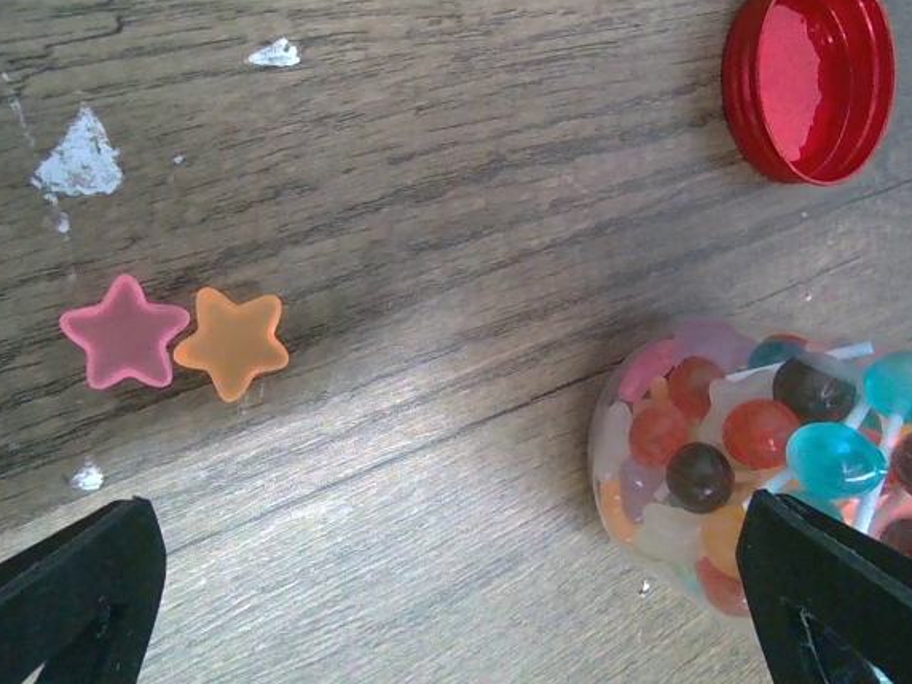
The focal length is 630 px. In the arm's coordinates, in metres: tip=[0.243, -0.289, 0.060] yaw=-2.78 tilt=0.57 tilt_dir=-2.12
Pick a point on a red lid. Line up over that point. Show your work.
Red lid: pixel (809, 66)
Going straight down, the gripper lands at: (346, 441)
Error right in the picture ~ 0.154 m
Error up in the picture ~ 0.100 m
Picture right, in the arm's axes = (cos(yaw), sin(yaw)) = (cos(-2.78), sin(-2.78)) = (-0.935, -0.354)
Picture up, in the arm's axes = (-sin(yaw), cos(yaw)) = (0.354, -0.935)
Move = error right * picture right + error up * picture up = 0.154 * (-0.935, -0.354) + 0.100 * (0.354, -0.935) = (-0.109, -0.148) m
Goal = tip + move = (0.243, -0.289) + (-0.109, -0.148) = (0.134, -0.437) m
Distance to move = sqrt((-0.109)**2 + (-0.148)**2) = 0.184 m
Already lined up (within 0.02 m)? 0.184 >= 0.02, so no
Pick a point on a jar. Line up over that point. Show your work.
Jar: pixel (723, 408)
Going straight down, the gripper lands at: (346, 441)
Error right in the picture ~ 0.073 m
Error up in the picture ~ 0.008 m
Picture right, in the arm's axes = (cos(yaw), sin(yaw)) = (cos(-2.78), sin(-2.78)) = (-0.935, -0.354)
Picture up, in the arm's axes = (-sin(yaw), cos(yaw)) = (0.354, -0.935)
Move = error right * picture right + error up * picture up = 0.073 * (-0.935, -0.354) + 0.008 * (0.354, -0.935) = (-0.065, -0.033) m
Goal = tip + move = (0.243, -0.289) + (-0.065, -0.033) = (0.178, -0.322) m
Distance to move = sqrt((-0.065)**2 + (-0.033)**2) = 0.073 m
Already lined up (within 0.02 m)? 0.073 >= 0.02, so no
